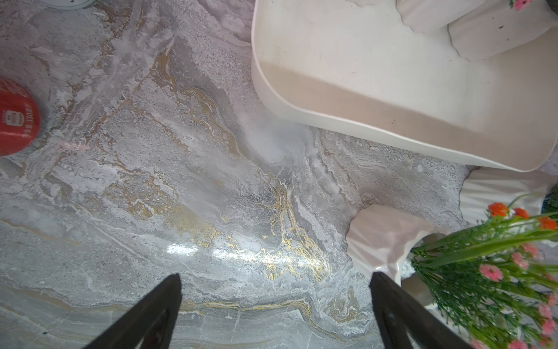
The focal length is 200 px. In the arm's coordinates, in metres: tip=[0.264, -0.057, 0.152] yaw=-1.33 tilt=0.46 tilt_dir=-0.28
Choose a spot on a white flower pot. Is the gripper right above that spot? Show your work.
White flower pot: pixel (491, 185)
Spot straight below the gripper: (248, 208)
Error right in the image ≈ 0.330 m
Error up in the image ≈ 0.019 m
Image right, in the arm's axes = (cos(yaw), sin(yaw)) = (cos(-1.33), sin(-1.33)) = (0.238, -0.971)
Image up, in the arm's axes = (-sin(yaw), cos(yaw)) = (0.971, 0.238)
Move = error right · image right + error up · image up = 0.330 · (0.238, -0.971) + 0.019 · (0.971, 0.238) = (0.097, -0.316) m
Goal = tip + move = (0.264, -0.057) + (0.097, -0.316) = (0.361, -0.373) m
Length of the move = √(0.097² + (-0.316)²) = 0.331 m
Lined up (within 0.02 m)? 0.331 ≥ 0.02, so no
